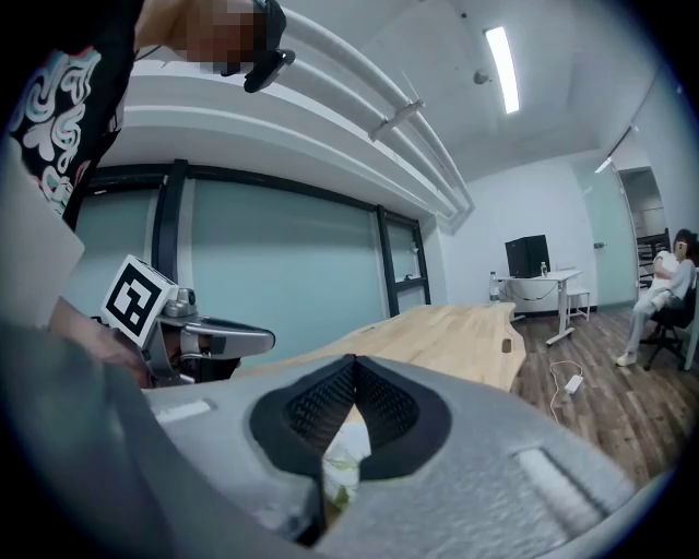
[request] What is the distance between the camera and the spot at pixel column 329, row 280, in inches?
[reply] 50.6 in
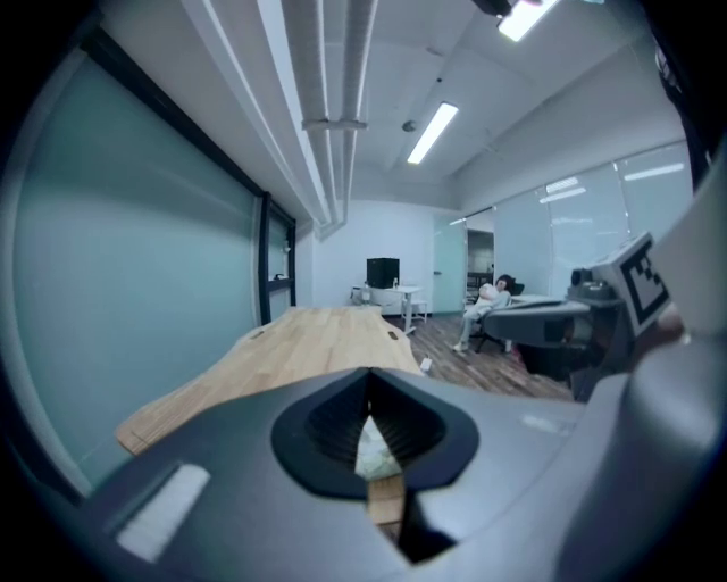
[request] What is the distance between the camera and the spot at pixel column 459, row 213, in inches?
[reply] 151.6 in
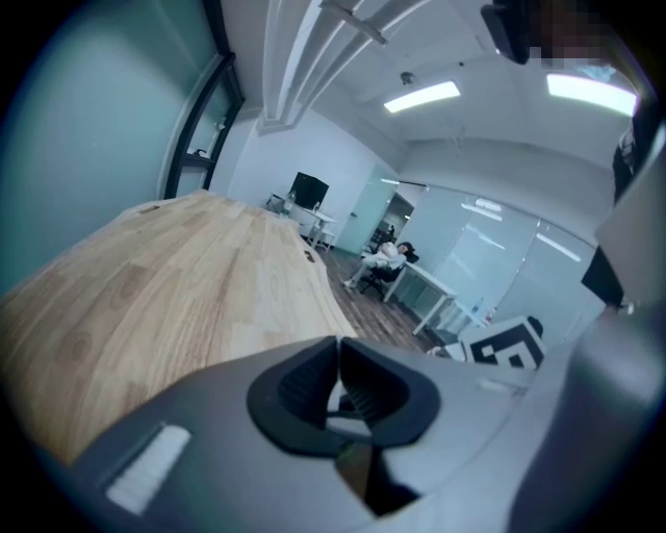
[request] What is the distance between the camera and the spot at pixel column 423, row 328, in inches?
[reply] 90.2 in
